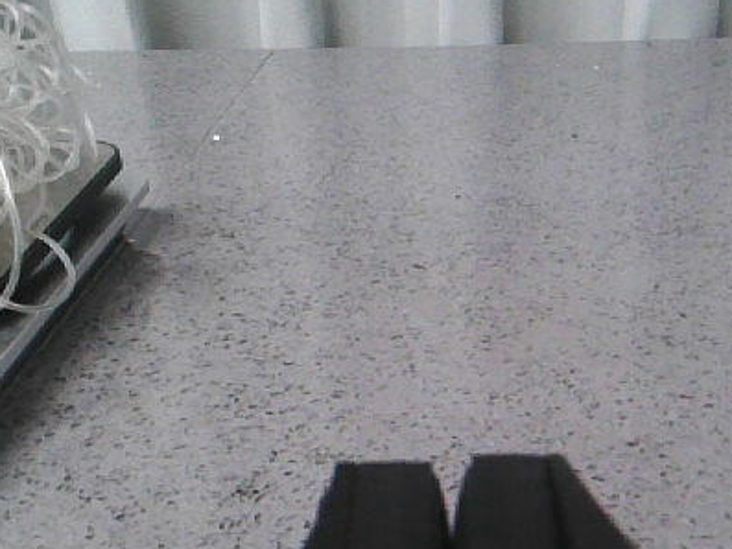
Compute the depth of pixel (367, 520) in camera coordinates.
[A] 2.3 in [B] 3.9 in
B
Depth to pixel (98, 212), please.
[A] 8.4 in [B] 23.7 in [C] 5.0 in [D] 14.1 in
D
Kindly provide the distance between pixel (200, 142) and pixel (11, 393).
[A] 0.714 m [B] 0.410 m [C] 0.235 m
C
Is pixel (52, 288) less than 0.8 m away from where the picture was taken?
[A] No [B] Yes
B
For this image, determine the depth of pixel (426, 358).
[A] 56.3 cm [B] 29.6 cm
B
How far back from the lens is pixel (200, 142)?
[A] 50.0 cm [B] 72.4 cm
A
